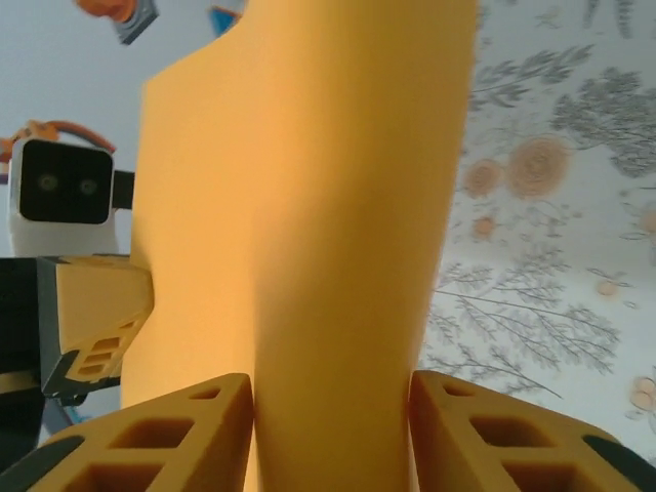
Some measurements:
Figure out whether the surface at (626, 388) or the surface at (510, 47) is nearer the camera. -> the surface at (626, 388)
What depth would a depth sensor at the camera report for the surface at (315, 363)? -> 8.2 cm
the surface at (415, 76) further than 10 cm from cam -> no
